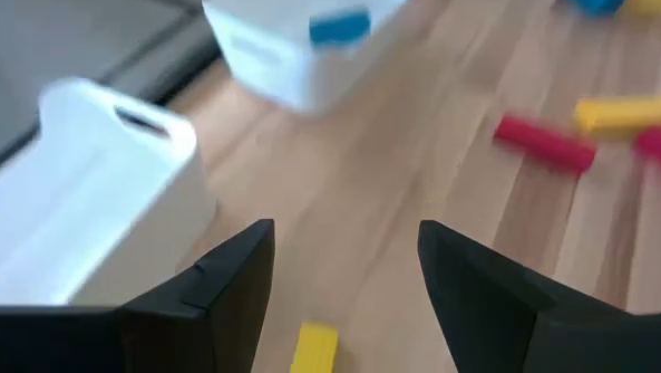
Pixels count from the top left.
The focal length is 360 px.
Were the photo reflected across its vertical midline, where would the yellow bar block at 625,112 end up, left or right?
left
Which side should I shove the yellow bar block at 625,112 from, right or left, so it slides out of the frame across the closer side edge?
left
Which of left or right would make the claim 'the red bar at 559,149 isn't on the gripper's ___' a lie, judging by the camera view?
right
